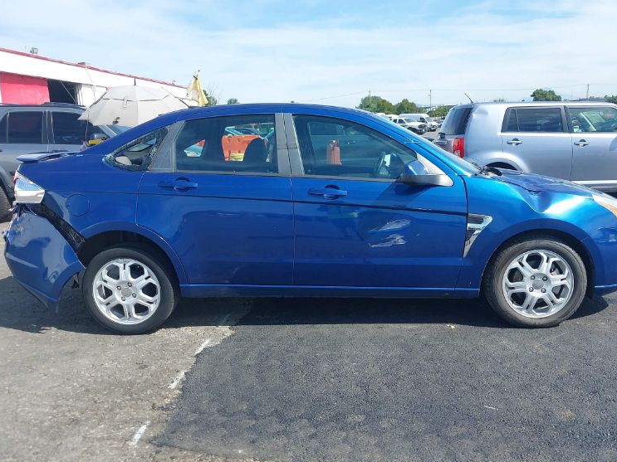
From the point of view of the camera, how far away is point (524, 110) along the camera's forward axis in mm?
9362

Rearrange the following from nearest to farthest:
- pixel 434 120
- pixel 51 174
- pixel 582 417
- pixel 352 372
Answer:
pixel 582 417 < pixel 352 372 < pixel 51 174 < pixel 434 120

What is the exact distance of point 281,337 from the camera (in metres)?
4.50

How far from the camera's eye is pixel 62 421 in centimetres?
340

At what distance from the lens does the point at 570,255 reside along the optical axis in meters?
4.42

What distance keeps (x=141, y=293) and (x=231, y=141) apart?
4.35ft

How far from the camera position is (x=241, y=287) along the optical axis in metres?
4.57

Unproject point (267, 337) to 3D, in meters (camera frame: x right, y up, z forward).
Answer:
(-0.30, -0.79, 4.51)

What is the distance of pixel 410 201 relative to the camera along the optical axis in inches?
171

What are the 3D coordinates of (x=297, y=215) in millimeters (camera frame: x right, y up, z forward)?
(-78, 115, 4375)

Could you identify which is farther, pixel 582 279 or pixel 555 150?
pixel 555 150

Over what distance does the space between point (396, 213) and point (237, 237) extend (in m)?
1.17

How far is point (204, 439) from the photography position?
10.5ft

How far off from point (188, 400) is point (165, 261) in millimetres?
1300

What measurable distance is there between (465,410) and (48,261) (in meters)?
3.13

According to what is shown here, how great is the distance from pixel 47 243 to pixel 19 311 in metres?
1.03

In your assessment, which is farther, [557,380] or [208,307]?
[208,307]

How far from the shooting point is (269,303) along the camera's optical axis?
5.30 metres

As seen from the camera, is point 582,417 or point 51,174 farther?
point 51,174

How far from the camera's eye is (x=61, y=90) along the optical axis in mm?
27994

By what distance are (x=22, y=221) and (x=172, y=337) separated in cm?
147

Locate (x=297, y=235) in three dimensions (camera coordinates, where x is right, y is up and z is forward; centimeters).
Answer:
(-8, -4, 440)

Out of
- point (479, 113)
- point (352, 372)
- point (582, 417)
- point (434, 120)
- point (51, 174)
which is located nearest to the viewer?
point (582, 417)
